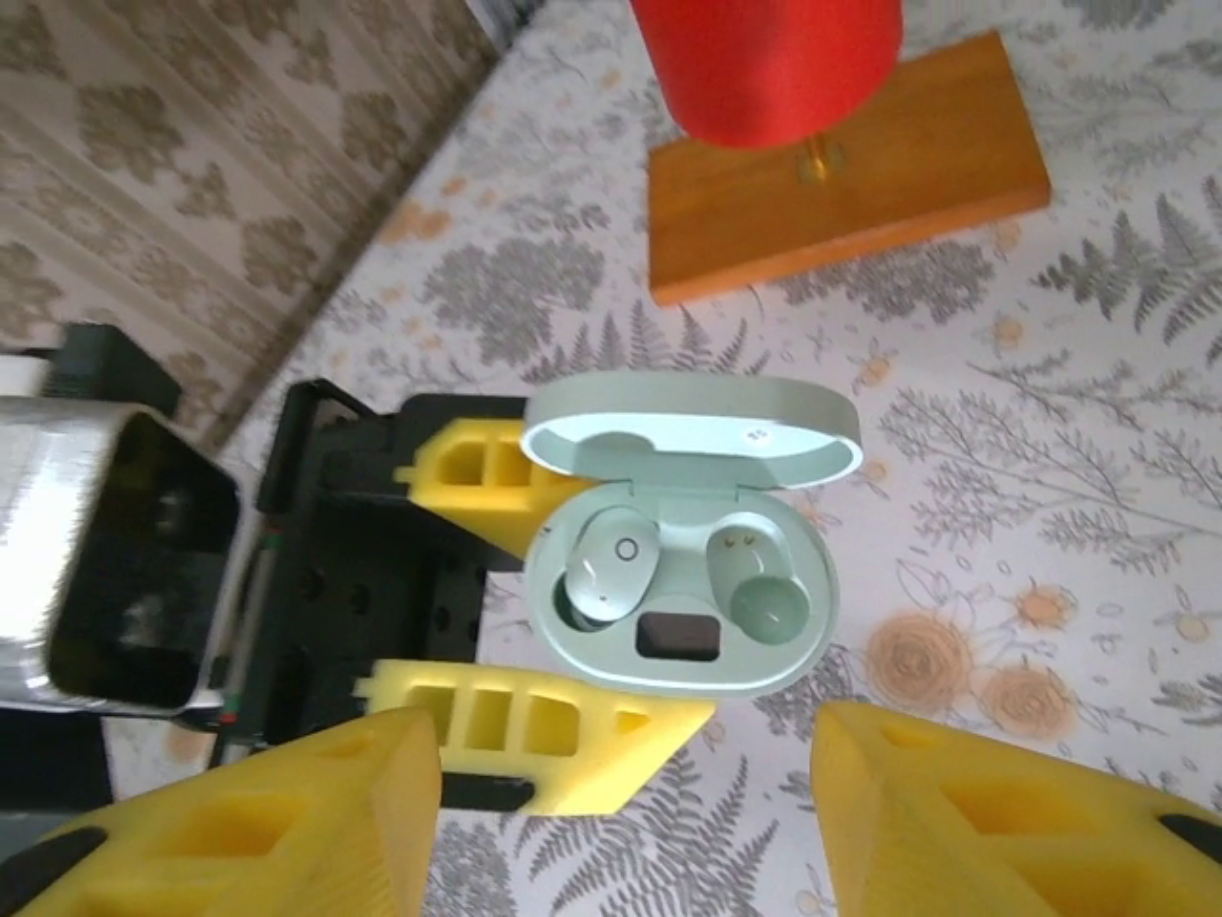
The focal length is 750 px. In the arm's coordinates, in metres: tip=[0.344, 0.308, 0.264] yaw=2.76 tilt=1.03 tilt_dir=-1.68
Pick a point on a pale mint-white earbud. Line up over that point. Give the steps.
Pale mint-white earbud: at (613, 562)
Spot straight below the gripper: (885, 841)
Error right in the image ~ -0.014 m
Error up in the image ~ 0.037 m
Image right, in the arm's axes = (cos(yaw), sin(yaw)) = (cos(2.76), sin(2.76)) = (-0.928, 0.372)
Image up, in the arm's axes = (-sin(yaw), cos(yaw)) = (-0.372, -0.928)
Move = error right * image right + error up * image up = -0.014 * (-0.928, 0.372) + 0.037 * (-0.372, -0.928) = (-0.001, -0.040) m
Goal = tip + move = (0.344, 0.308) + (-0.001, -0.040) = (0.343, 0.268) m
Distance to move = sqrt((-0.001)**2 + (-0.040)**2) = 0.040 m
Lined up to begin with (within 0.02 m)? 0.040 >= 0.02, so no
